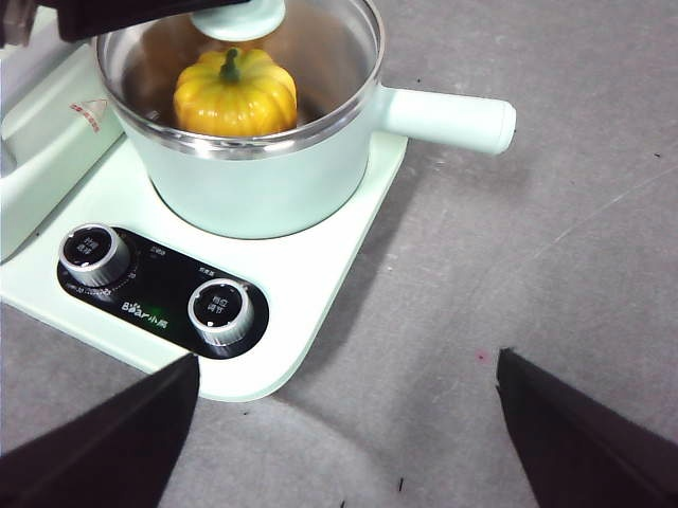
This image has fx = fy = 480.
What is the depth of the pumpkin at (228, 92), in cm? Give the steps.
Physical size ≈ 7.7 cm
Edge pixels: (175, 92), (296, 92)
Size in pixels = 296 − 175 = 121 px
Distance from the camera = focal length × physical size / size in pixels = 480 × 7.7 / 121 = 30.5 cm
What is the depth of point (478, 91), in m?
0.47
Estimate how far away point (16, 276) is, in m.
0.29
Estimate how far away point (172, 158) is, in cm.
24.8
